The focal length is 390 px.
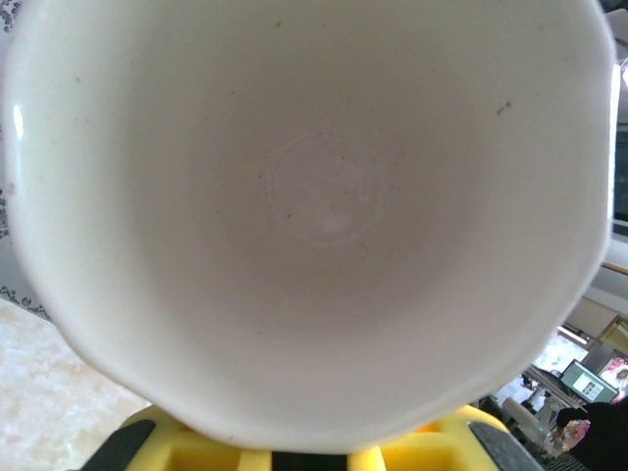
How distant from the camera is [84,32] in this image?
0.063 metres

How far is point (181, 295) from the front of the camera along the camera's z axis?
75mm

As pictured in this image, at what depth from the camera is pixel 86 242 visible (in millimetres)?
65

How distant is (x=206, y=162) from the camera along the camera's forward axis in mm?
94

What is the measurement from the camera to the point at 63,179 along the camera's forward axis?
0.063 metres

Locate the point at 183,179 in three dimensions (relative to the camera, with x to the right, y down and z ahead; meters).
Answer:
(-0.028, -0.014, 0.089)

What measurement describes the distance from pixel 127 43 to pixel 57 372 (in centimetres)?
55.6

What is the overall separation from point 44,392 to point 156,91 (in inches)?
20.38

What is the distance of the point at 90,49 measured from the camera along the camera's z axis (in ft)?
0.214

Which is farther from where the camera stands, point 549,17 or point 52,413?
point 52,413

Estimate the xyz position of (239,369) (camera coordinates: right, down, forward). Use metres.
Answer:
(-0.011, 0.022, 0.065)

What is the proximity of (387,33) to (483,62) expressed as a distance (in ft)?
0.069

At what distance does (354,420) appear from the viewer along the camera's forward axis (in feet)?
0.183

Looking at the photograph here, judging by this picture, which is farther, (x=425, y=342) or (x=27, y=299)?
(x=27, y=299)

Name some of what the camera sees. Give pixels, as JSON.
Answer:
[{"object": "white mug", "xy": [314, 195]}]

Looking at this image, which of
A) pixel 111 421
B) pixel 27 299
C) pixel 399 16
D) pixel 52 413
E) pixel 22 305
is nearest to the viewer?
pixel 399 16

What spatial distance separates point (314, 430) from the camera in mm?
55
